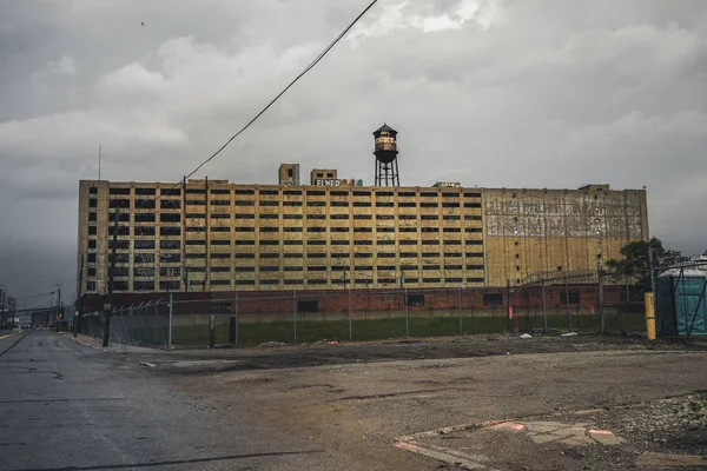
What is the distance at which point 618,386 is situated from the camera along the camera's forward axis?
37.8 ft

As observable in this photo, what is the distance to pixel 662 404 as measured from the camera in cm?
945

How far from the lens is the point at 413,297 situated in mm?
72812

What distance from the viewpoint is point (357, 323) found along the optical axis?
53469mm

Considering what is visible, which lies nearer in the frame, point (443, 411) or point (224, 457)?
point (224, 457)

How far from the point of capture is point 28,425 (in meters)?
8.54

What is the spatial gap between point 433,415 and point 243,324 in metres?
45.8

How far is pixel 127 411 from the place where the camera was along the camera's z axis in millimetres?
9812

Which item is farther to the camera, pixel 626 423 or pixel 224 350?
pixel 224 350

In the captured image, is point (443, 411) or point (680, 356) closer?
point (443, 411)

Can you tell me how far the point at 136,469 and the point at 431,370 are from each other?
10026 mm

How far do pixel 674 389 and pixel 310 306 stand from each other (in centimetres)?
5482

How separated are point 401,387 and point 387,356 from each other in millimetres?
7706

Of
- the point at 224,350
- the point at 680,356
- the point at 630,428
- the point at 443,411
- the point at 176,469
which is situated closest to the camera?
the point at 176,469

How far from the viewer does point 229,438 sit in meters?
7.63

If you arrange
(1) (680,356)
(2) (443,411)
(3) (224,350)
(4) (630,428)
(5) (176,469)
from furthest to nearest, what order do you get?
(3) (224,350), (1) (680,356), (2) (443,411), (4) (630,428), (5) (176,469)

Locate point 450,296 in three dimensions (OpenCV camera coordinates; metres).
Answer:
(10.53, 6.57, 67.56)

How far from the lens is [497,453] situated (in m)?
6.72

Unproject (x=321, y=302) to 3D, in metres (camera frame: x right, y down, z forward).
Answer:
(-3.27, 6.72, 62.94)

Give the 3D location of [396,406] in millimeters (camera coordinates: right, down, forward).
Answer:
(681, 2713, 9875)

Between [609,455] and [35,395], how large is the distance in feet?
33.6

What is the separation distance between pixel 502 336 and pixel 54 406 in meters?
21.9

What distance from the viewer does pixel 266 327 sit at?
45.8 meters
